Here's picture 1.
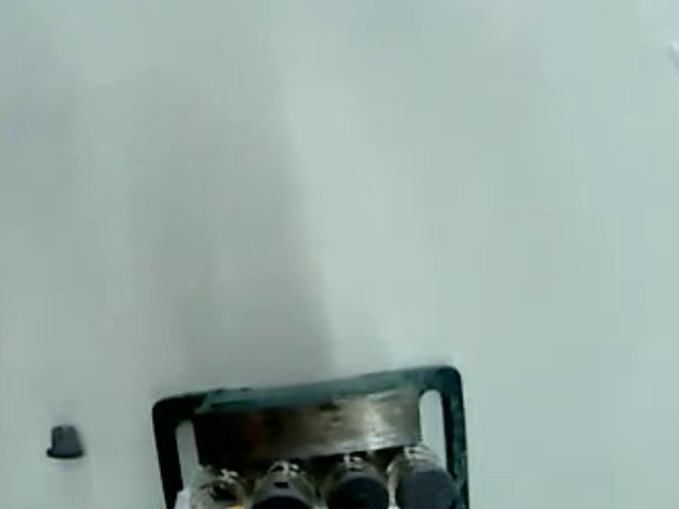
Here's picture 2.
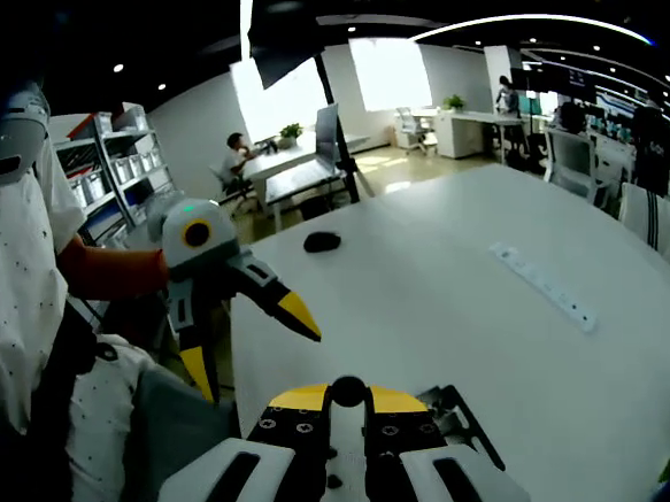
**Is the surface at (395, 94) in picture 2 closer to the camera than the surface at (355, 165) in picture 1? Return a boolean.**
false

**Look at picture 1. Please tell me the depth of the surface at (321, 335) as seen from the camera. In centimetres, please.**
18.8

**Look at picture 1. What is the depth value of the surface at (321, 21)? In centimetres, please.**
22.4

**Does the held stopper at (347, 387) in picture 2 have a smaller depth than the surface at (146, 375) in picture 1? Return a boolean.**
true

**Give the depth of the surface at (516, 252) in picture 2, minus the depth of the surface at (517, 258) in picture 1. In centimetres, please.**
23.9

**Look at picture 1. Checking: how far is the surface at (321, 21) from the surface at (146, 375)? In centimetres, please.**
20.9

